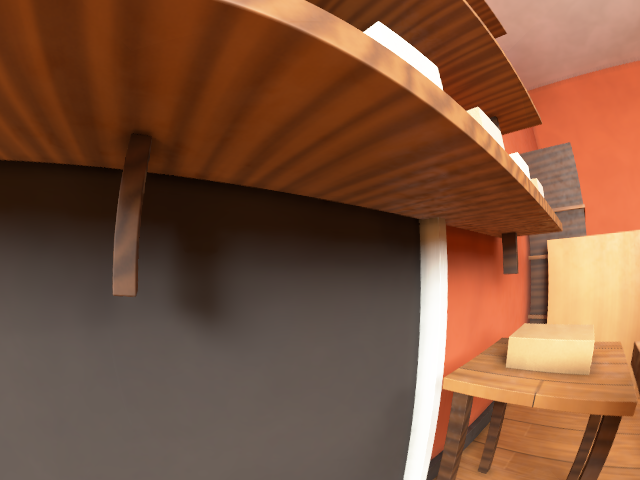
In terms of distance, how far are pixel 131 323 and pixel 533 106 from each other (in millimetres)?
1403

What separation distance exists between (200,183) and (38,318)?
0.32m

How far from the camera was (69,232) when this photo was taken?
273 mm

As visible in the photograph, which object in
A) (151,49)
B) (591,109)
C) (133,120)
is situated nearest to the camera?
(151,49)

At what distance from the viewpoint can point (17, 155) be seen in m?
0.20

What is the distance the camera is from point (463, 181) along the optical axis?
0.39m

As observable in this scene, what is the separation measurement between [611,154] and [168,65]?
389.7 centimetres

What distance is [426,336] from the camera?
66.5cm

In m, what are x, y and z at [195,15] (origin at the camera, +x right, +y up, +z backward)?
(-0.068, 0.122, -0.106)

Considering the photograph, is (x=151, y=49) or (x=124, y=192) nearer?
(x=151, y=49)

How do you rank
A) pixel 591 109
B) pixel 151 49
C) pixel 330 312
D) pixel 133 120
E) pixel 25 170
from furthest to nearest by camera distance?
pixel 591 109, pixel 330 312, pixel 25 170, pixel 133 120, pixel 151 49

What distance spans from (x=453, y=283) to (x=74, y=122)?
96.7 cm

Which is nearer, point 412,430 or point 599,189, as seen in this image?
point 412,430

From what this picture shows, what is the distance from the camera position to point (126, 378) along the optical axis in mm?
298

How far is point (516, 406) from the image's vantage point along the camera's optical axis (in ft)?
3.56

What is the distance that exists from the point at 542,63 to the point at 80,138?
3.95 meters

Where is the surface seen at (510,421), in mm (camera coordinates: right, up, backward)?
(959, -913, -962)

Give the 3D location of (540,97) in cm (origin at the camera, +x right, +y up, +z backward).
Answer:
(289.0, 186.8, -251.0)

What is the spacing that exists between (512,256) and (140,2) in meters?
1.17

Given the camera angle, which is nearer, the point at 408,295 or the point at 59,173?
the point at 59,173

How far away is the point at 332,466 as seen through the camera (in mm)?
483

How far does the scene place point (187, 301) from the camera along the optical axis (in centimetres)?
37.0

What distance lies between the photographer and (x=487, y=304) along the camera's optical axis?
1.01m
